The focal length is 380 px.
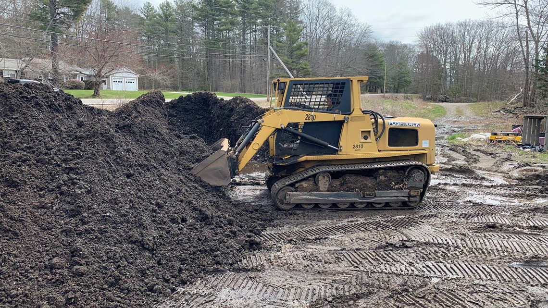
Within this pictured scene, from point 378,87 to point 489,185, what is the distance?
2222 inches

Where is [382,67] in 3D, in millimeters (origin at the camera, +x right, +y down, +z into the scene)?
(15751, -12503, 55562)

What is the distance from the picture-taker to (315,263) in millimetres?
4758

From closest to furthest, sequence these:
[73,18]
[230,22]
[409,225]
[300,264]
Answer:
1. [300,264]
2. [409,225]
3. [73,18]
4. [230,22]

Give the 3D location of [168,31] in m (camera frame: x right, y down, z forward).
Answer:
(-12.02, -13.97, 43.75)

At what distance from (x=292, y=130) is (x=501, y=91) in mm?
51027

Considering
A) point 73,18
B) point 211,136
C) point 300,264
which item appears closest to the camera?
point 300,264

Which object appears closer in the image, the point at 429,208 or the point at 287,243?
the point at 287,243

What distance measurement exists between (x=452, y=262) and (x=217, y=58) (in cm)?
4465

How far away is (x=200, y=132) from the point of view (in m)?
11.6

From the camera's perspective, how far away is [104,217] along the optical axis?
15.7 feet

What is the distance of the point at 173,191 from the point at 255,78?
41625 mm

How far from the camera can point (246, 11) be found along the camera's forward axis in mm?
43656

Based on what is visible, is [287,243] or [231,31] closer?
[287,243]

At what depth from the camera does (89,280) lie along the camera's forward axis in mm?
3830

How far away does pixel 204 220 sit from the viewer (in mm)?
5699

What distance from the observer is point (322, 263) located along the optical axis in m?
4.74

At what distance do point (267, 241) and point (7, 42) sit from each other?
23.1 meters

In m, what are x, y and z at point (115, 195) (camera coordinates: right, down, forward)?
(-2.18, 0.57, 5.24)

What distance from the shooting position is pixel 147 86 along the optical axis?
4741cm

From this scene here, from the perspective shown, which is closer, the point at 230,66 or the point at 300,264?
the point at 300,264

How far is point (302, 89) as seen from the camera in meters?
6.87

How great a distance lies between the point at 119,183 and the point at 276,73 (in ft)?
123
